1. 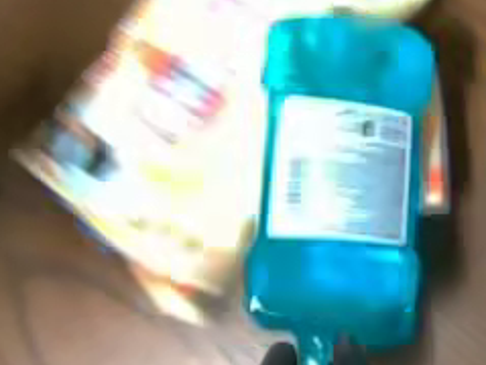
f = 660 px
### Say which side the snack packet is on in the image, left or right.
left

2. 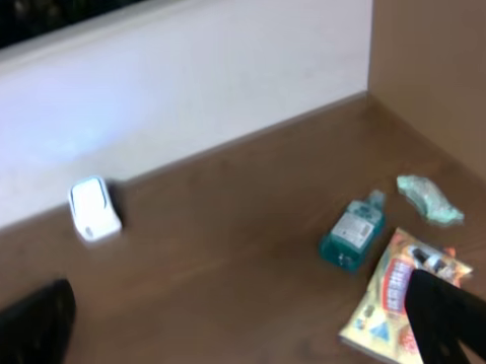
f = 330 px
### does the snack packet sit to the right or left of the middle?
right

